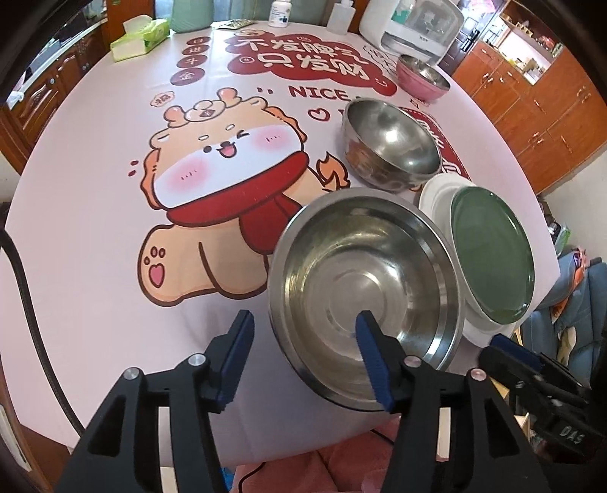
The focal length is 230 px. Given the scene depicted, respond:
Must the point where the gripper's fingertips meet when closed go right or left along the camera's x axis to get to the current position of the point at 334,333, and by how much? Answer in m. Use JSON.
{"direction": "right", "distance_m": 0.026}

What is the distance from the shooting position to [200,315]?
159mm

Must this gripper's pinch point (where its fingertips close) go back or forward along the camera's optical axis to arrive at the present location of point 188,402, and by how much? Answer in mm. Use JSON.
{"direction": "back", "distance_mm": 77}

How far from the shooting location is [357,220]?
0.572 ft

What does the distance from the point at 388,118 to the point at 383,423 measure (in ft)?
1.02

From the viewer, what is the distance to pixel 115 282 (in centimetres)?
14.8

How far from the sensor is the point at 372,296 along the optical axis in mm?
192

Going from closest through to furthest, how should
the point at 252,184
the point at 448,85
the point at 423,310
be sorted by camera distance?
the point at 423,310 → the point at 252,184 → the point at 448,85

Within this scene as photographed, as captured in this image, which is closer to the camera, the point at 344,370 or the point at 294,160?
the point at 344,370

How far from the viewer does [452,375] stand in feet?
0.22

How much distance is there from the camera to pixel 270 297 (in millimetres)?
124

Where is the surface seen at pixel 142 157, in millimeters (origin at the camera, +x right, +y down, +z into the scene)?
(-168, -106, 188)

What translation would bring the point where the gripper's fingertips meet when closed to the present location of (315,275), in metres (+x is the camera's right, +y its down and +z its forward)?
(0.011, -0.020, 0.056)

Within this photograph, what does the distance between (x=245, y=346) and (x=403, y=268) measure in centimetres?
15.4

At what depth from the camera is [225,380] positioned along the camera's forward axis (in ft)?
0.23

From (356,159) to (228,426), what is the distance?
0.25 meters

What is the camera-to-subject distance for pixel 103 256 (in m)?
0.15

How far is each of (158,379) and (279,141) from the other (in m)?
0.23

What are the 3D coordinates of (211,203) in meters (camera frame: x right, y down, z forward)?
(-0.079, -0.047, 0.188)

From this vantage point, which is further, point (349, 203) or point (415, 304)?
point (415, 304)

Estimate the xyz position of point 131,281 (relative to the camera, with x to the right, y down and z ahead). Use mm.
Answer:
(-139, 20, 152)

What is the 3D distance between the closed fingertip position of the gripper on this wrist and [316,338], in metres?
0.05

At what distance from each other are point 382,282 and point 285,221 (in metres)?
0.10

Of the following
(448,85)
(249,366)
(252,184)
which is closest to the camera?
(249,366)

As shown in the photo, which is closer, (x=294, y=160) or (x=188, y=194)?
(x=188, y=194)

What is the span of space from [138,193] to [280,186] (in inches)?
5.46

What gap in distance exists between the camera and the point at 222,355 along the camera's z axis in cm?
8.0
